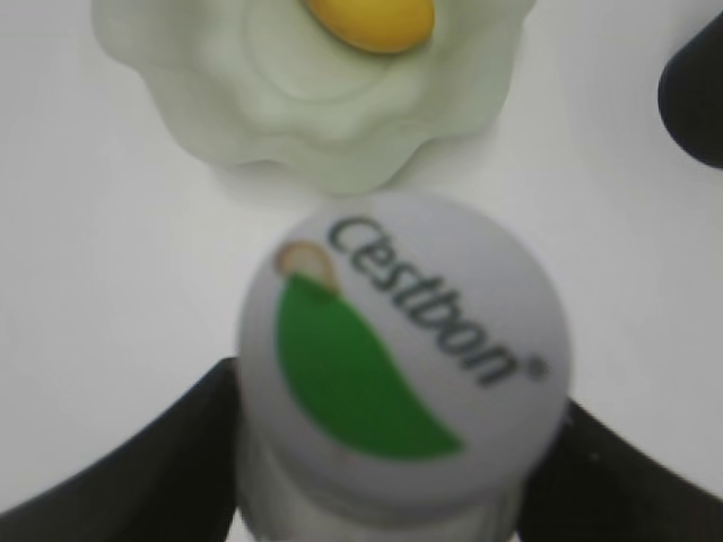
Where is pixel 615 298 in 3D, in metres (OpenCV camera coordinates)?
(0.135, 0.026, 0.298)

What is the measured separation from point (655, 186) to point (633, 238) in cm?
3.2

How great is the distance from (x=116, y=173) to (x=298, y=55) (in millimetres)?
118

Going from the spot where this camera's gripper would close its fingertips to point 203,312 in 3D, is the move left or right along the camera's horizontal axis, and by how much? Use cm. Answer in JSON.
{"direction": "left", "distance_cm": 8.6}

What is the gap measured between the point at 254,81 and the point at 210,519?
0.252 metres

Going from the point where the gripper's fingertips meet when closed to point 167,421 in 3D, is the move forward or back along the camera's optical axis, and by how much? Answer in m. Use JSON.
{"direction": "back", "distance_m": 0.030}

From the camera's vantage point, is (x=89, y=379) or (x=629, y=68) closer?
(x=89, y=379)

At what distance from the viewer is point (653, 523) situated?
0.064 m

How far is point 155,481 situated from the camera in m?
0.074

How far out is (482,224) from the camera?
0.286 metres

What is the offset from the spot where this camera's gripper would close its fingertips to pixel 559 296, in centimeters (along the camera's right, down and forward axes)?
(10.1, -1.2, 17.2)

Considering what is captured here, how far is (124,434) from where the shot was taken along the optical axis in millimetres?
286

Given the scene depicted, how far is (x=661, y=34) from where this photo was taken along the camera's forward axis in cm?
31.7

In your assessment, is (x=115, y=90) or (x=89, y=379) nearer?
(x=89, y=379)

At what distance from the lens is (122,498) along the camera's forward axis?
0.069m

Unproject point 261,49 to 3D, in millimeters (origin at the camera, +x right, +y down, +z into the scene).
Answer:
(-55, -110, 306)

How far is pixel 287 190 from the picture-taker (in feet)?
0.998

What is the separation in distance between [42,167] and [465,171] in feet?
0.758

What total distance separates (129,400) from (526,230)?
22.8cm

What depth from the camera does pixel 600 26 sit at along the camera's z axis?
31.8 cm

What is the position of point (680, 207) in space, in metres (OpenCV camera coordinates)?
(0.173, -0.024, 0.305)

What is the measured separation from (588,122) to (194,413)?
28.4 cm

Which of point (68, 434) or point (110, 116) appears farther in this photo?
point (110, 116)

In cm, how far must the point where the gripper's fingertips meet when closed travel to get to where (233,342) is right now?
18.7

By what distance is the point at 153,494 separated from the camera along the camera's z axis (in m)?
0.071
